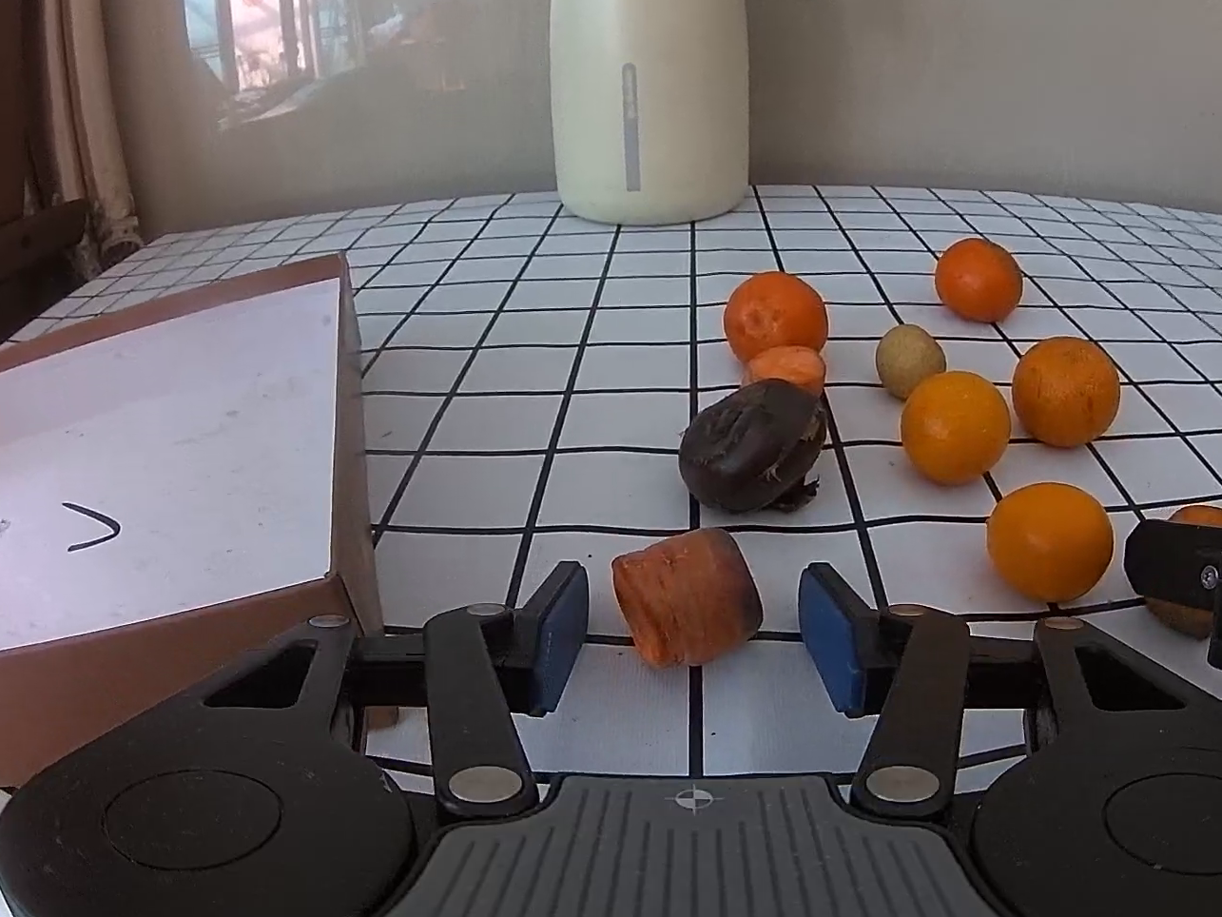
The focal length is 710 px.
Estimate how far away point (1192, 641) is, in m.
0.146
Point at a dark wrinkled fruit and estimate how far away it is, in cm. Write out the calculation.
Position in the image: (750, 453)
Opposite edges: (681, 446), (822, 446)
Size in pixels = 822 − 681 = 141 px
Physical size ≈ 3.9 cm
Distance = focal length × physical size ÷ size in pixels = 710 × 3.9 ÷ 141 = 19.6 cm
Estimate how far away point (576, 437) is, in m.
0.237
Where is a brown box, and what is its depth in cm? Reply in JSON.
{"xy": [153, 478], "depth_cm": 20.8}
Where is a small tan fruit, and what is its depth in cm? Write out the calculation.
Position in the image: (909, 354)
Opposite edges: (879, 378), (933, 339)
Size in pixels = √((933 − 879)² + (378 − 339)²) = 67 px
Physical size ≈ 2.4 cm
Distance = focal length × physical size ÷ size in pixels = 710 × 2.4 ÷ 67 = 25.4 cm
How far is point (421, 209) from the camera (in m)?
0.505
